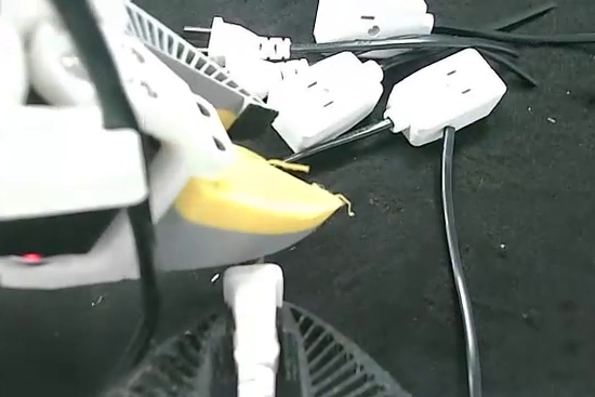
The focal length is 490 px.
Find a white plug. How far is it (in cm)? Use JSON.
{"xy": [454, 92], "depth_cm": 22.2}
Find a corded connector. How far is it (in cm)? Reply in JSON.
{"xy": [252, 287], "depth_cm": 12.3}
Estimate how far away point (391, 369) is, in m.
0.197
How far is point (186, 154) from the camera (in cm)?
9.4
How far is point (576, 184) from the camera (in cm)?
23.8
